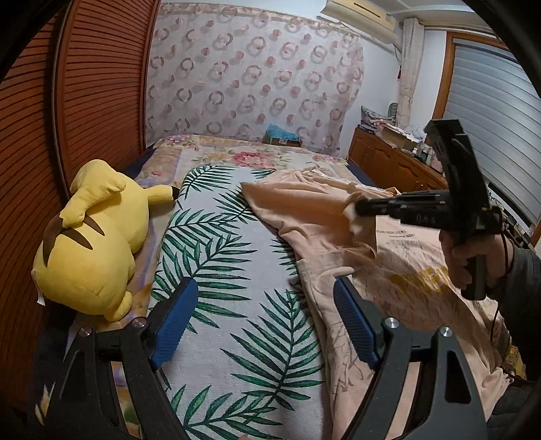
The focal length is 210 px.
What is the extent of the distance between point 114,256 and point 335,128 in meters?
2.290

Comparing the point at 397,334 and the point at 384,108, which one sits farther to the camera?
the point at 384,108

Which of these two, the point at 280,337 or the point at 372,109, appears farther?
the point at 372,109

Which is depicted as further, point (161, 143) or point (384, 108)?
point (384, 108)

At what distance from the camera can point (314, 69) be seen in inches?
63.26

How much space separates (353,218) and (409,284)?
0.376 ft

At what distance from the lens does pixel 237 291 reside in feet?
0.580

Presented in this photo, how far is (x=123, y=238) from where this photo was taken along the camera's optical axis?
39.2 centimetres

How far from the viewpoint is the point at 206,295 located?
0.166 m

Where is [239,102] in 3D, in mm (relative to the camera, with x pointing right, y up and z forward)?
(-251, 1199, 1752)

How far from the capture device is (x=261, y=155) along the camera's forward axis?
125.4 cm

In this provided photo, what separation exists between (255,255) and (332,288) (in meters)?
0.085

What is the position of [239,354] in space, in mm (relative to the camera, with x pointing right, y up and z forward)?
(-19, -94, 132)

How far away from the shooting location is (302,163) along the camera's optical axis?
1.274 metres

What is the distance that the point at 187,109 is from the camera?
1693 mm

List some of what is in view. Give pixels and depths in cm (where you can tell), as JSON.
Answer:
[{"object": "floral blanket", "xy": [243, 156], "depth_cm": 120.3}, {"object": "cluttered wooden sideboard", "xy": [399, 162], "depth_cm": 150.0}, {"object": "palm-leaf cover", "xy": [230, 278], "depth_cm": 18.7}, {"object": "yellow plush toy", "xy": [91, 237], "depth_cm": 29.7}, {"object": "slatted wooden wardrobe doors", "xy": [68, 112]}, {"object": "peach T-shirt", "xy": [399, 271], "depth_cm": 22.7}]

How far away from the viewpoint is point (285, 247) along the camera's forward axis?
0.232 metres

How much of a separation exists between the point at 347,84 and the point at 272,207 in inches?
87.43
